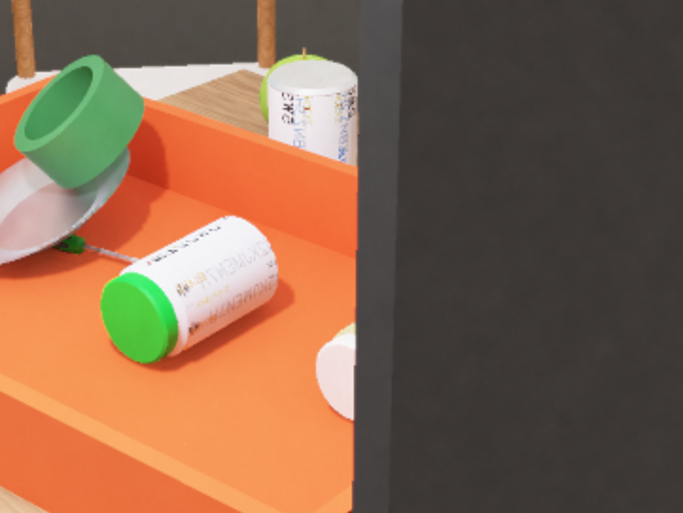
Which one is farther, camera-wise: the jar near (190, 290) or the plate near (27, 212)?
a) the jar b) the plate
b
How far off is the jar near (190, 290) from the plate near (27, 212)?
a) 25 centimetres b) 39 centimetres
a
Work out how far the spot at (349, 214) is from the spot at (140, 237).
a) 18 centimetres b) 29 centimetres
a
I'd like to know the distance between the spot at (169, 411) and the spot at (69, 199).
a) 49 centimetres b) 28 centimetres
b
